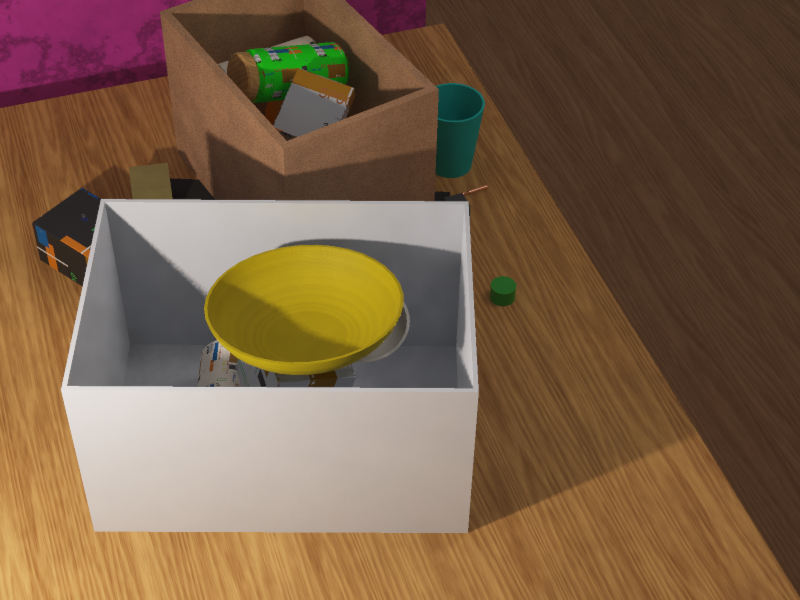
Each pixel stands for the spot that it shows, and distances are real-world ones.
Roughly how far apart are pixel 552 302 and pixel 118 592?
23.96 inches

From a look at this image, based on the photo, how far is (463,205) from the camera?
151.5cm

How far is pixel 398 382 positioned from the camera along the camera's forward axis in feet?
5.348

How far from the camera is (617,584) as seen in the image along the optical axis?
1.452m

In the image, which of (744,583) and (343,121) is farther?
(343,121)

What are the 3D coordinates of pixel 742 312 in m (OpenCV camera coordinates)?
(0.661, 0.024, 2.826)

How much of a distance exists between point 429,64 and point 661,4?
1661 mm

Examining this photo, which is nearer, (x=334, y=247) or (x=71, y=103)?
(x=334, y=247)

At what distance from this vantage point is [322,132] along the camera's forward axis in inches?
62.61

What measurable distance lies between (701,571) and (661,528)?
0.062 meters

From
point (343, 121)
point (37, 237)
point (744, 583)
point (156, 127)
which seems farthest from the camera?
point (156, 127)

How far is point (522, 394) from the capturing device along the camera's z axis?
1.624 metres

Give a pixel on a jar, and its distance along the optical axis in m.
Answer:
[282,67], 1.715 m

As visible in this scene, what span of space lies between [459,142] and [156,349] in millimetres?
463

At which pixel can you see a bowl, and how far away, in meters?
[304, 308], 1.507 meters

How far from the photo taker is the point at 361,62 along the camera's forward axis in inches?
69.67

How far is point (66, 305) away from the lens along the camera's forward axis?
171.1 cm

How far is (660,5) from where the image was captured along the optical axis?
354.6 centimetres

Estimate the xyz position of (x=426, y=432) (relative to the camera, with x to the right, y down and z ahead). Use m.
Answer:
(0.025, 0.125, 1.377)
